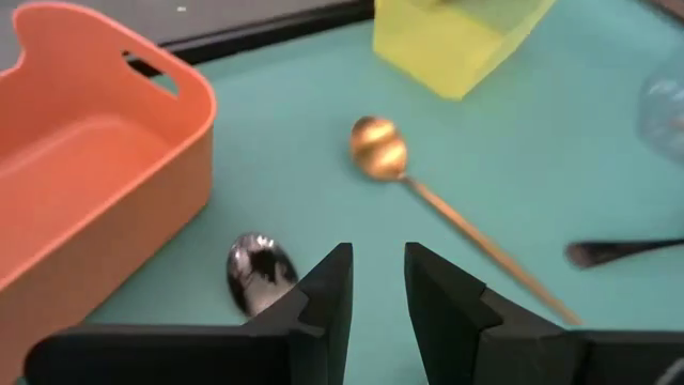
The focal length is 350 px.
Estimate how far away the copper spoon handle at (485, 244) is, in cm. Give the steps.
Real span ≈ 15.1 cm
Opposite edges: (410, 178), (577, 324)
Apparent span = √((577 − 410)² + (324 − 178)²) = 222 px
Distance = focal length × real span ÷ apparent span = 350 × 15.1 ÷ 222 = 23.8 cm
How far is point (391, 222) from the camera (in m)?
0.251
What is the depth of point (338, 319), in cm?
6.7
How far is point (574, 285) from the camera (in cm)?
24.8
